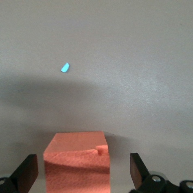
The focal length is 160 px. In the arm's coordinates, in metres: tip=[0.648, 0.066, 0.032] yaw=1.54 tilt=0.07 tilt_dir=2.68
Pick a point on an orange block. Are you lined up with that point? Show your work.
Orange block: at (76, 165)
Where the gripper would land: (84, 155)
Gap right in the picture ~ -0.006 m
Gap up in the picture ~ -0.001 m
Picture right, in the arm's axes = (cos(yaw), sin(yaw)) = (cos(1.54), sin(1.54)) = (0.031, 1.000)
Picture up, in the arm's axes = (-sin(yaw), cos(yaw)) = (-1.000, 0.031)
Move = gap right * picture right + gap up * picture up = -0.006 * (0.031, 1.000) + (-0.001) * (-1.000, 0.031) = (0.001, -0.006) m
Goal = tip + move = (0.648, 0.066) + (0.001, -0.006) = (0.649, 0.060) m
Distance to move = sqrt(0.001**2 + (-0.006)**2) = 0.006 m
Lined up (within 0.02 m)? 0.006 < 0.02, so yes
